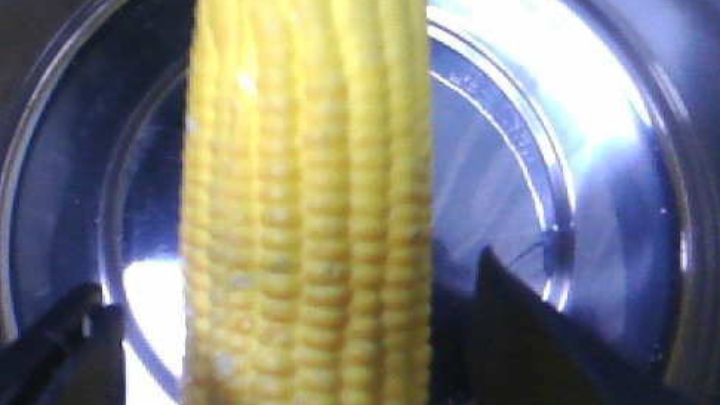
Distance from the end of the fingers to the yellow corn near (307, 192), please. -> roughly 2.7 cm
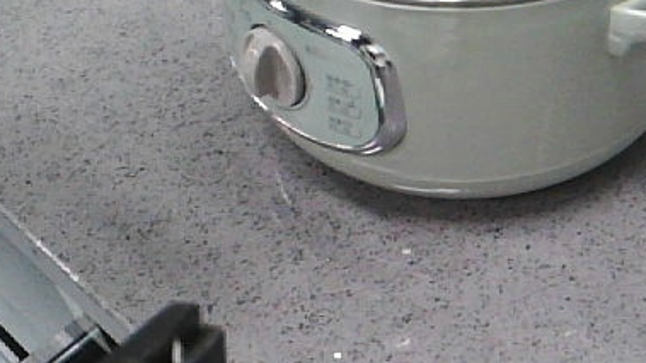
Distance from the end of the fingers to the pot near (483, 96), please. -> roughly 24.6 cm
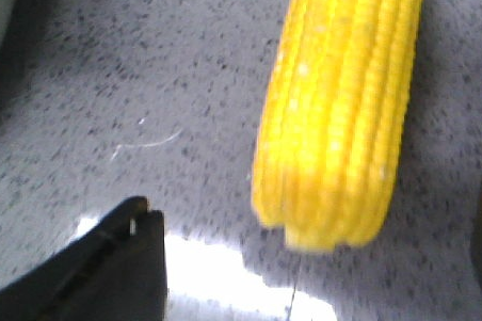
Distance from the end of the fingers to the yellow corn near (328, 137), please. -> roughly 6.2 cm
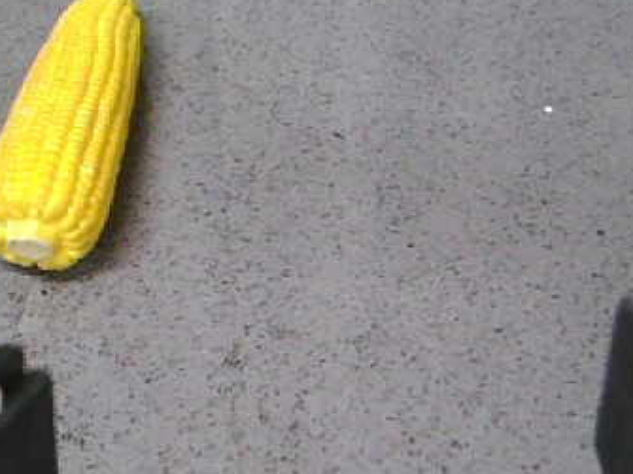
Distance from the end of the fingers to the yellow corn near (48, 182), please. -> roughly 26.1 cm
